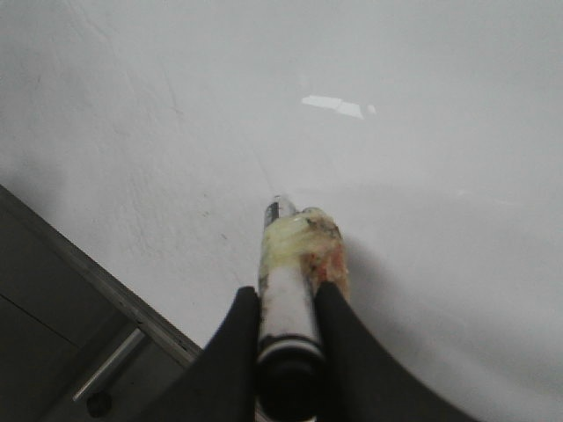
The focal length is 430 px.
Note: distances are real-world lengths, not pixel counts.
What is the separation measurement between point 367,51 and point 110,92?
0.20 m

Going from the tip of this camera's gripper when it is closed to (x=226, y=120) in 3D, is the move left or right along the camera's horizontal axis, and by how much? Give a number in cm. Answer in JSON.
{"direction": "left", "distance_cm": 3.2}

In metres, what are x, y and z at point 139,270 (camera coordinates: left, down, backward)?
(0.104, 0.049, -0.308)

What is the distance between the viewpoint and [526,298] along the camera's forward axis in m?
0.15

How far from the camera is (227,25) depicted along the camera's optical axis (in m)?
0.22

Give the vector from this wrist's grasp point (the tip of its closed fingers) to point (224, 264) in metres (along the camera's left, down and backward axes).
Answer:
(0.035, 0.004, -0.129)

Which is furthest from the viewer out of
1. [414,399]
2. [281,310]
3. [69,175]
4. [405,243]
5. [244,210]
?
[69,175]

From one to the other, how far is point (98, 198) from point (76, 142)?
0.05 m

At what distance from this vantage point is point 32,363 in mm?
1141

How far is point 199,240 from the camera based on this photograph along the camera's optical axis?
0.850 ft

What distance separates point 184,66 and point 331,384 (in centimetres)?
20.8

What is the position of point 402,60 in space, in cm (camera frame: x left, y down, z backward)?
(-4.4, -5.3, -16.2)

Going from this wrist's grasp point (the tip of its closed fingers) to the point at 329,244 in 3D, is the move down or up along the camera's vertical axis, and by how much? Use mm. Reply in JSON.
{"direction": "up", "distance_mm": 19}

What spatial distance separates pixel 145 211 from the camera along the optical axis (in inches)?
11.44

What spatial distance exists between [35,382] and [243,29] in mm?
1297

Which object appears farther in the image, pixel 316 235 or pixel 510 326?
pixel 510 326

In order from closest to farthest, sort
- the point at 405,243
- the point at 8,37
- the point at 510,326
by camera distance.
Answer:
the point at 510,326, the point at 405,243, the point at 8,37

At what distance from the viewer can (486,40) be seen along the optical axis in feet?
0.47

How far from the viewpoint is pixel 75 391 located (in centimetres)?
124.0

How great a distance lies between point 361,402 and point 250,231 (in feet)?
0.55

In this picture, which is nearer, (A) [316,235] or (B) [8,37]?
(A) [316,235]

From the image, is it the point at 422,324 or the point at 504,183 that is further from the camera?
the point at 422,324

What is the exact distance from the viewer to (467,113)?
5.93 inches

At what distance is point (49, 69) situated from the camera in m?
0.34

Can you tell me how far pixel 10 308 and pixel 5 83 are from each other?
0.83 meters

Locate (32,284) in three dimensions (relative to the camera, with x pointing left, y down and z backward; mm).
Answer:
(603, 198, -1041)

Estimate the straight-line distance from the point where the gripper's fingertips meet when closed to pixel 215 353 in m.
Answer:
0.04
